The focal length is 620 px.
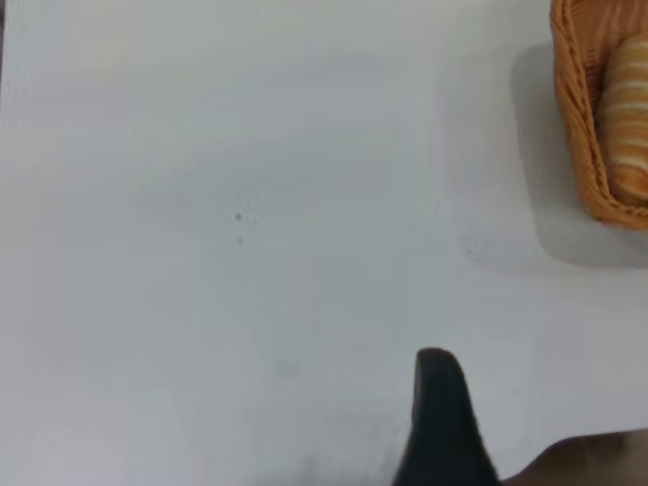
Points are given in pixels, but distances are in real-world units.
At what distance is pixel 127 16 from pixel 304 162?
226mm

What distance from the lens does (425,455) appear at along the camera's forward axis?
0.091 metres

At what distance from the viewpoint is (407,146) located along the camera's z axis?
1.774 feet

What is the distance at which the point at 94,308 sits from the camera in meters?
0.515

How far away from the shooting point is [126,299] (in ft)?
1.693

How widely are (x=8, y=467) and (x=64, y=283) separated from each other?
0.146 meters

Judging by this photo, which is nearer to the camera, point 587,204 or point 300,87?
point 587,204

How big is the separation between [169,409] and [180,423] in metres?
0.013

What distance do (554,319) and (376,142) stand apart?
0.207 meters

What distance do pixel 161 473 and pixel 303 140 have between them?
29.3 centimetres

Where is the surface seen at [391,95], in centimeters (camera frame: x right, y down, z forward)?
(6.0, -13.1, 55.6)

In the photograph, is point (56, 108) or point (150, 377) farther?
point (56, 108)

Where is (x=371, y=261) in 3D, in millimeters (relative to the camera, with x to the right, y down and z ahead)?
(39, 16, 512)

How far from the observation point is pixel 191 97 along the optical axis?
0.568 meters

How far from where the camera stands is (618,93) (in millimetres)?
487

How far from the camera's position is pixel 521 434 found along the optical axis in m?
0.465

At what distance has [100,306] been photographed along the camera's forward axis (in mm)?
516

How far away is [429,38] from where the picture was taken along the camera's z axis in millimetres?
570

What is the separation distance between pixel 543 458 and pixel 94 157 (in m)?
0.442

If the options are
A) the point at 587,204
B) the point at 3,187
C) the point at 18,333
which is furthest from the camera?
the point at 3,187

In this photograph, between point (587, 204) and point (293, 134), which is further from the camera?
point (293, 134)

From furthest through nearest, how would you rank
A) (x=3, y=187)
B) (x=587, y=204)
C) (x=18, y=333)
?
(x=3, y=187) > (x=18, y=333) > (x=587, y=204)

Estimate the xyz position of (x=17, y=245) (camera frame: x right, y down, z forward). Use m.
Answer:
(-0.259, 0.002, 0.537)
